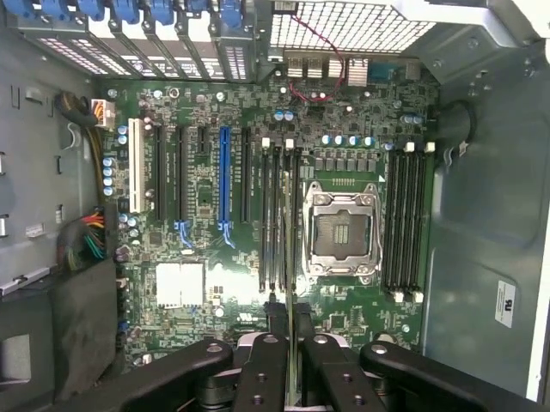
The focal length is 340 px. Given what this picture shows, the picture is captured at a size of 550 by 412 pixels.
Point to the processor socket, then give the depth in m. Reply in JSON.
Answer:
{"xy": [342, 233], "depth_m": 0.339}

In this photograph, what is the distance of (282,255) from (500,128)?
0.21 meters

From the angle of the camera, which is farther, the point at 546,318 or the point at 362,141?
the point at 362,141

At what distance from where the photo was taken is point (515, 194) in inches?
9.03

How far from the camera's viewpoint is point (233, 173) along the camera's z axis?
1.079 ft

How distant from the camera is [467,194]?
0.29m

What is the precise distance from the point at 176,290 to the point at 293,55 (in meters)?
0.24

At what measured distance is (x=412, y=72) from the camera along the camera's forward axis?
302 mm

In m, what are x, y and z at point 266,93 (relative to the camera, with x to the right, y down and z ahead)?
(-0.007, -0.112, 0.323)

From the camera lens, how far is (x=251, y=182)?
330 millimetres

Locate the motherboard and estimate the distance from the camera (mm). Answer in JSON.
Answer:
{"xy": [207, 197], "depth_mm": 331}

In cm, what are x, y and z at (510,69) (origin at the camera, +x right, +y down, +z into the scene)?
(16.1, -9.6, 22.7)

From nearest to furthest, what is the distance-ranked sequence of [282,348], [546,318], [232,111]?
1. [282,348]
2. [546,318]
3. [232,111]

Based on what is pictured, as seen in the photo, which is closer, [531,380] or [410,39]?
[531,380]

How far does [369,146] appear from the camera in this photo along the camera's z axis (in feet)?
1.09

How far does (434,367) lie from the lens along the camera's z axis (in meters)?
0.09

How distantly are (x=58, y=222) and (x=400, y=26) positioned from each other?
0.29 metres

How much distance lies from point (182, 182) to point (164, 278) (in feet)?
0.31

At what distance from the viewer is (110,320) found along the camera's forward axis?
301 mm
